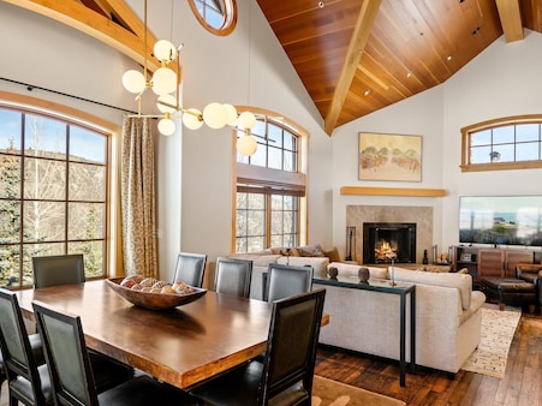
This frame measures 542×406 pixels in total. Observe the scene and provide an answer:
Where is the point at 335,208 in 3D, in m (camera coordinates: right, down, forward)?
(1.36, 0.12, 7.54)

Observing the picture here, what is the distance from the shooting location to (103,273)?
15.1 ft

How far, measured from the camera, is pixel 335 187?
7596mm

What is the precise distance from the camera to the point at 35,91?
12.7ft

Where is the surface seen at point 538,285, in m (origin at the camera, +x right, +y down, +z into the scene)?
(3.82, 1.18, 4.90)

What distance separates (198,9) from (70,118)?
2193mm

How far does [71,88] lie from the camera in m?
4.09

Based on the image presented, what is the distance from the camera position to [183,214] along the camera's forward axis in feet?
15.1

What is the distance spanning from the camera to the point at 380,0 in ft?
15.6

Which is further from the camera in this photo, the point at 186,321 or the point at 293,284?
the point at 293,284

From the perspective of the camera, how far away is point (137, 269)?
442 centimetres

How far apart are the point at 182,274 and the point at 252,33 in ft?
13.1

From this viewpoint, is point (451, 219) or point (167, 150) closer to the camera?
point (167, 150)

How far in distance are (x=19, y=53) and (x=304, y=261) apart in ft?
11.1

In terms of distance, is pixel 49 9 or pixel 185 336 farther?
pixel 49 9

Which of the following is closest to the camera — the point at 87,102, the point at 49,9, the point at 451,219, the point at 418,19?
the point at 49,9

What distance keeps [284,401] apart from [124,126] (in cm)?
363

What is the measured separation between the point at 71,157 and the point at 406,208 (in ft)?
20.2

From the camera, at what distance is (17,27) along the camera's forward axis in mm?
3733

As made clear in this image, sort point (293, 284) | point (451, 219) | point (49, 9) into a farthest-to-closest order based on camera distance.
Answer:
point (451, 219) → point (49, 9) → point (293, 284)

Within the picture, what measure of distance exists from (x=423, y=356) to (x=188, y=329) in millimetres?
2241

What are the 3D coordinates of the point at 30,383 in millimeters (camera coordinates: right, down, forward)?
(-1254, 957, 2049)

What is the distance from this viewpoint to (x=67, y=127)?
13.9 ft
